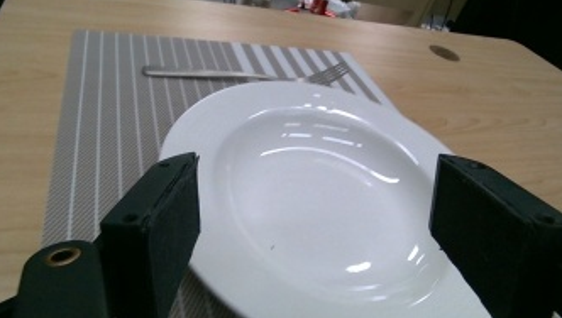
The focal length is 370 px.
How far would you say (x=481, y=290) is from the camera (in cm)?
7.9

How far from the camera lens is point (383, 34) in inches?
21.27

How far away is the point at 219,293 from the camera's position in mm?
150

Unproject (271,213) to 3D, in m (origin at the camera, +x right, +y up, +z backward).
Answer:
(-0.006, -0.034, -0.231)

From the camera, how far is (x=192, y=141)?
224 mm

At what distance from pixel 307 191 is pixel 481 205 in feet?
0.57

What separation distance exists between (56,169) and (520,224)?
0.24 m

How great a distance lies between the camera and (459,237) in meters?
0.09

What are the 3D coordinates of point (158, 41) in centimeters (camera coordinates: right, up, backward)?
(-12.3, 11.8, -36.7)

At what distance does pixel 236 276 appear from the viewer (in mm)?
162

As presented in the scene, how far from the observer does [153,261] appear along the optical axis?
67 millimetres

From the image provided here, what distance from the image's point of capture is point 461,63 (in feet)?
1.74

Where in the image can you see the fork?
(253, 75)

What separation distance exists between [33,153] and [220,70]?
0.589 feet

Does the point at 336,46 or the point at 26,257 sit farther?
the point at 336,46

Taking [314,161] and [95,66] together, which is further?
[95,66]

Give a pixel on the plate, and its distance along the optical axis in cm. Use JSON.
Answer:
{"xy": [324, 200], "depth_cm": 24.9}

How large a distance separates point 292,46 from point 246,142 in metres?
0.22

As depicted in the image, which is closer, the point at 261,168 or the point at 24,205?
the point at 24,205
